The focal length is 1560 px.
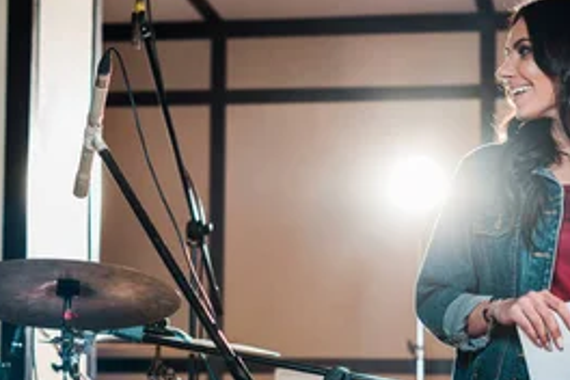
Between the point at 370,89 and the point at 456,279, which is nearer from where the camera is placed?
the point at 456,279

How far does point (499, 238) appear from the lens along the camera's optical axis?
279 centimetres

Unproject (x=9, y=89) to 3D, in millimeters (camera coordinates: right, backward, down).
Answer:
(-933, -5272, -341)

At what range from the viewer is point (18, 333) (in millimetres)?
5001

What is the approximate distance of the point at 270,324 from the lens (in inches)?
345

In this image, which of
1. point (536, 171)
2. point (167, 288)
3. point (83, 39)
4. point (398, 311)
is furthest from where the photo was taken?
point (398, 311)

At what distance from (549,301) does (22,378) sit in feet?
9.13

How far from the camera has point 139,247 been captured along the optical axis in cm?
890

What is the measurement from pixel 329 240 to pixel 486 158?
592 centimetres

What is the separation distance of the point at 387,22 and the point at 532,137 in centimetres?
607

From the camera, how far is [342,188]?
8.79 metres

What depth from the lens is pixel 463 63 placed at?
880 centimetres

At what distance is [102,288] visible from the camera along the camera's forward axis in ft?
11.7

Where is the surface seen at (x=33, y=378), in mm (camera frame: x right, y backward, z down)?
(-850, -5214, 638)

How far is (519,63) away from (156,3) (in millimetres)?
5948

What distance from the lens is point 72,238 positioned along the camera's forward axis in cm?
566

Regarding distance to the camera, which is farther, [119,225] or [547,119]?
[119,225]

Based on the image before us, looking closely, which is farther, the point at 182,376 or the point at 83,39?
the point at 182,376

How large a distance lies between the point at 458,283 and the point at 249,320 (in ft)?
19.7

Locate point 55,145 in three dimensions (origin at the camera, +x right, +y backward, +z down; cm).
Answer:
(-81, -550, -16)

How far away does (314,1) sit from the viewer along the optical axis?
855 cm

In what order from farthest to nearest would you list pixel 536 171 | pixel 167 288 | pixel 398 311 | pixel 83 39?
1. pixel 398 311
2. pixel 83 39
3. pixel 167 288
4. pixel 536 171

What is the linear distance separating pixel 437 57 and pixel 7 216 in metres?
4.13
